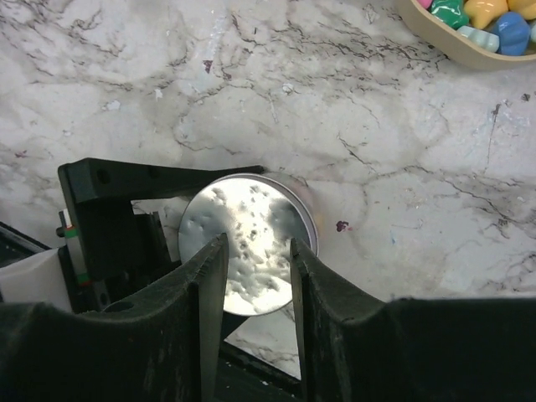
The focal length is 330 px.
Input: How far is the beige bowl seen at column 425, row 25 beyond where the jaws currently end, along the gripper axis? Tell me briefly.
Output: The beige bowl: 104 mm.
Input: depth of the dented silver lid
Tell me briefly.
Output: About 182 mm from the camera.
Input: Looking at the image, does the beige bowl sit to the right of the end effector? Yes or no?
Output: yes
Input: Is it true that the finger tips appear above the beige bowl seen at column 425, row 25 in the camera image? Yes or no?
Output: No.
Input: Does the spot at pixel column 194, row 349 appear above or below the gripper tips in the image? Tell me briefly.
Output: The spot at pixel column 194, row 349 appears below the gripper tips in the image.
